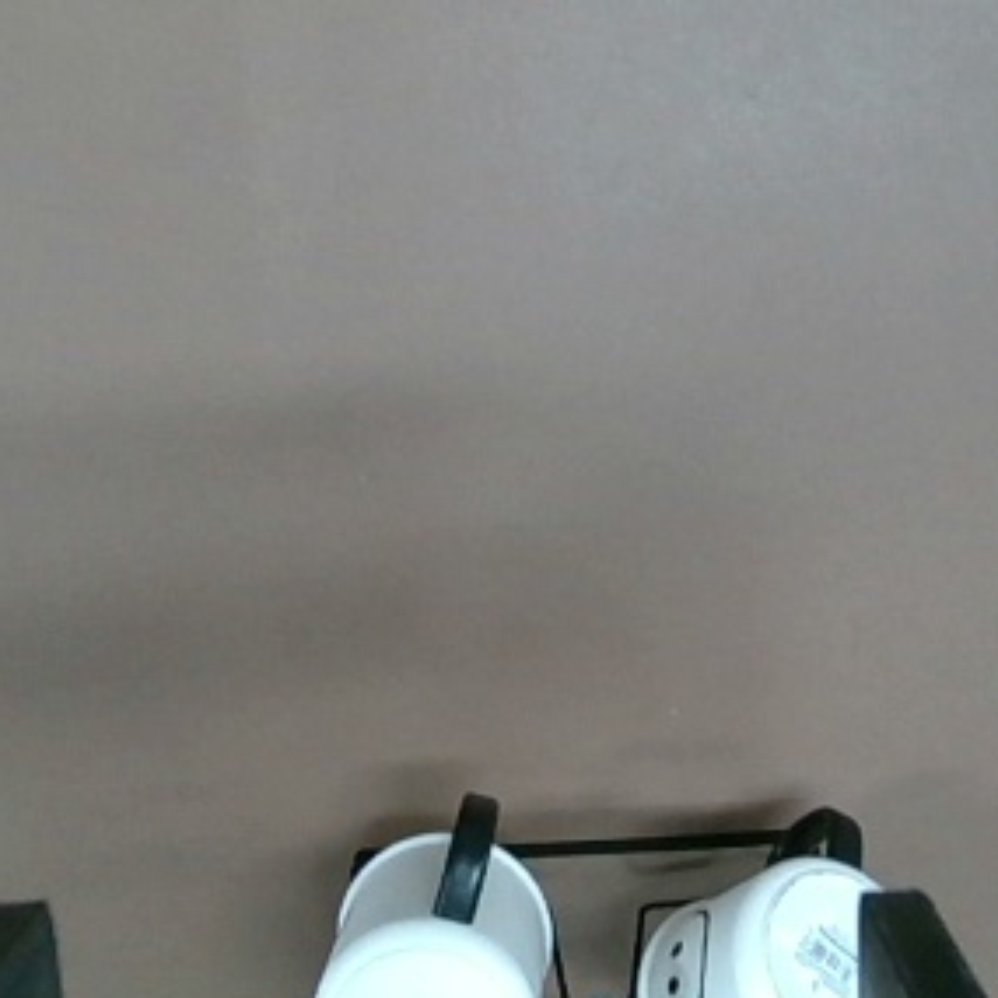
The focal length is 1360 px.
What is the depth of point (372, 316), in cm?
61.1
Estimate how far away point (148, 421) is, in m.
0.619
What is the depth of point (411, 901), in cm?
53.6
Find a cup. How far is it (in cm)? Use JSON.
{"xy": [428, 996], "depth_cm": 50.6}
